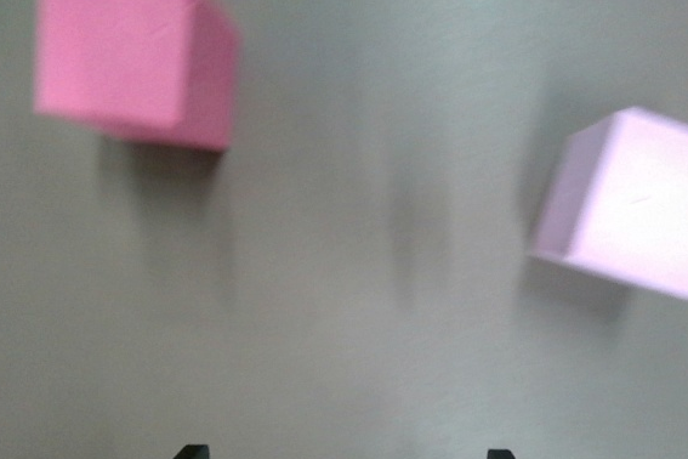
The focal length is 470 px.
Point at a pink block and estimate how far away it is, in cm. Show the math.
Pixel: (650, 196)
Opposite edges: (622, 280), (675, 122)
Size in pixels = √((675 − 622)² + (280 − 122)²) = 167 px
Physical size ≈ 6.7 cm
Depth = focal length × physical size ÷ size in pixels = 470 × 6.7 ÷ 167 = 18.9 cm
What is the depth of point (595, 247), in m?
0.20
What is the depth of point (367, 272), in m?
0.26
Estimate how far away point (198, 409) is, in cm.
26.9
